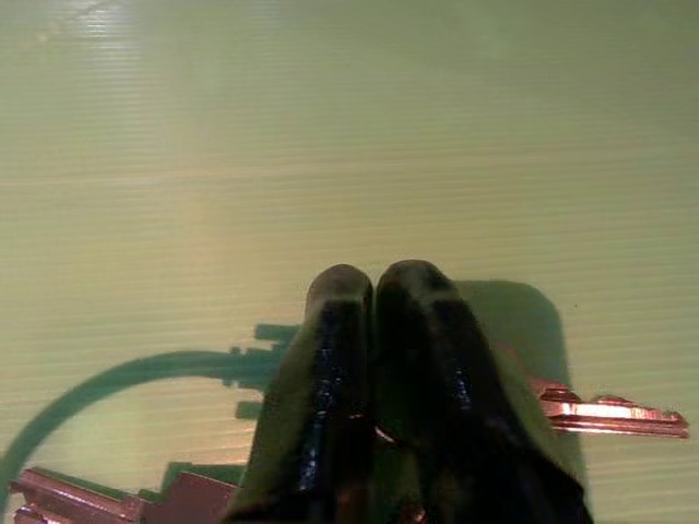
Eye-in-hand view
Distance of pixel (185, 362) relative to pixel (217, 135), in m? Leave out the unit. 0.068
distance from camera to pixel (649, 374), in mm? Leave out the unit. 101
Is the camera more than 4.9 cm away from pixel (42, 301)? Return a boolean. True
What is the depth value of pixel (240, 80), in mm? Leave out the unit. 141
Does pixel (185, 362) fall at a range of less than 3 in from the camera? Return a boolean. False
